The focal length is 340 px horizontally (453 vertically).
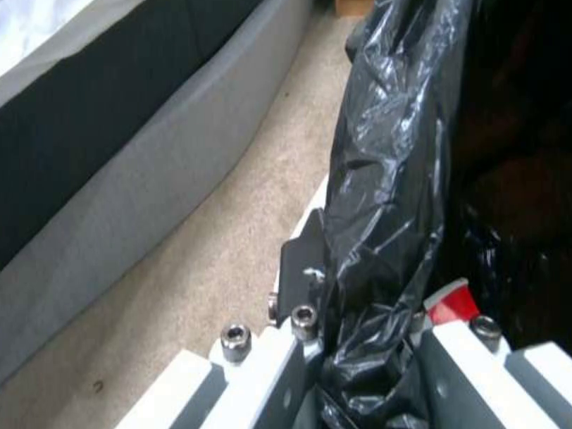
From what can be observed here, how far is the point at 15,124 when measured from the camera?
0.38m

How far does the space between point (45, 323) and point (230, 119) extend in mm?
425

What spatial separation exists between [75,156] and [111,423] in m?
0.28

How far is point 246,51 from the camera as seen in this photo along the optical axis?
729 mm

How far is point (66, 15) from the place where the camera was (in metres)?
0.38

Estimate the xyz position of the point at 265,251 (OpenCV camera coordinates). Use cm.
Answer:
(-3.5, 5.0, 61.0)

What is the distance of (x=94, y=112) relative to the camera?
469 mm

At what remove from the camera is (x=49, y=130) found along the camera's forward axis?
1.363 ft

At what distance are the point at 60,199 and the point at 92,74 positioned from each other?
0.13 metres

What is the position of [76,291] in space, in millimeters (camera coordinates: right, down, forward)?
(-346, 96, 570)

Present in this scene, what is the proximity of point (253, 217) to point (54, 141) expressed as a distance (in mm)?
338

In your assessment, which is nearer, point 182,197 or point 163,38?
point 163,38

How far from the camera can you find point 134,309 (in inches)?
22.82

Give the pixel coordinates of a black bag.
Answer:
[387, 179]

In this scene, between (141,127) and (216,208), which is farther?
(216,208)

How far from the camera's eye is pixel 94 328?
22.47 inches

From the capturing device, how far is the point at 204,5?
2.084 feet

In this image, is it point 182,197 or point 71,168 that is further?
point 182,197
